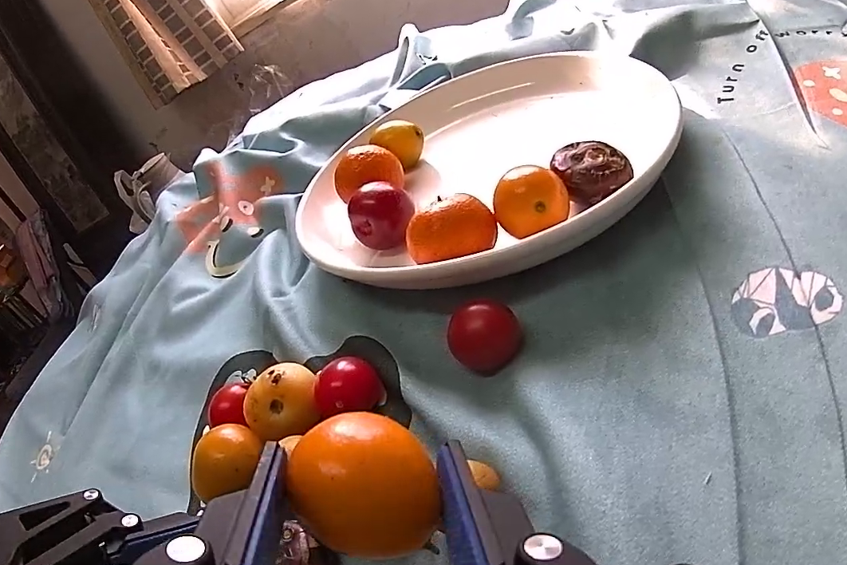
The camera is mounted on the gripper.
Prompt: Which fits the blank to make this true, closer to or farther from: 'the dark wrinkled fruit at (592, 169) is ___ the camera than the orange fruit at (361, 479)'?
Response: Farther from

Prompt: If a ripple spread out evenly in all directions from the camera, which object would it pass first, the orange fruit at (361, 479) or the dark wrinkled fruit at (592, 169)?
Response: The orange fruit

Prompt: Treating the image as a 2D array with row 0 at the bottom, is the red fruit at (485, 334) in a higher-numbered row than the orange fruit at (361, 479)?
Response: Yes

